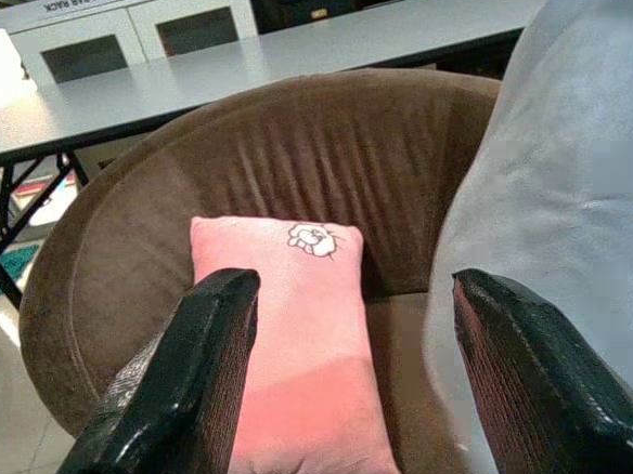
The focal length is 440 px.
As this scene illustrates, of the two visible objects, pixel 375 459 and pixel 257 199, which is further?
pixel 257 199

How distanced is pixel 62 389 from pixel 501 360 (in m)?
0.62

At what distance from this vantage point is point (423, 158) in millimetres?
708

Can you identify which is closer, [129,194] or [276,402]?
[276,402]

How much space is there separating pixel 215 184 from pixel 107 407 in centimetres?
68.3

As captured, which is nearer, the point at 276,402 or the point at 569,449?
the point at 569,449

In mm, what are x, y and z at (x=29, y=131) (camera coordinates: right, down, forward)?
(-607, -224, 939)

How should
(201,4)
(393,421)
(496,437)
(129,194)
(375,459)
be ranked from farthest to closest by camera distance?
(201,4) → (129,194) → (393,421) → (375,459) → (496,437)

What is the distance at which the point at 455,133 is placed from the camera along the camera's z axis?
68.6 centimetres

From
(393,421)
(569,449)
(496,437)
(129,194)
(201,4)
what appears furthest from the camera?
(201,4)

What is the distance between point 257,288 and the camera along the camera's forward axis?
0.10 meters

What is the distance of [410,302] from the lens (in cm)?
76.9

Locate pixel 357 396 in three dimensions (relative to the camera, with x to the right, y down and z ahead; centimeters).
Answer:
(4.7, 18.3, 50.0)

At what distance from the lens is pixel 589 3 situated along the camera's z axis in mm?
227

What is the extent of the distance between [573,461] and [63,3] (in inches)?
63.43

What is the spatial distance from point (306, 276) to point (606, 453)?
1.771ft

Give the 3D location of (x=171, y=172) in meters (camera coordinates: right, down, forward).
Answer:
(-0.231, -0.103, 0.710)

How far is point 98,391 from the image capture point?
56.7 cm

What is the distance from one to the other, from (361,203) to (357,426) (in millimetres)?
369

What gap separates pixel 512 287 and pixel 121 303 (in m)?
0.61

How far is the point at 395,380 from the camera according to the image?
61.9cm

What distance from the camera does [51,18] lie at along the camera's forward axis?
51.23 inches

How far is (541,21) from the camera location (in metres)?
0.26
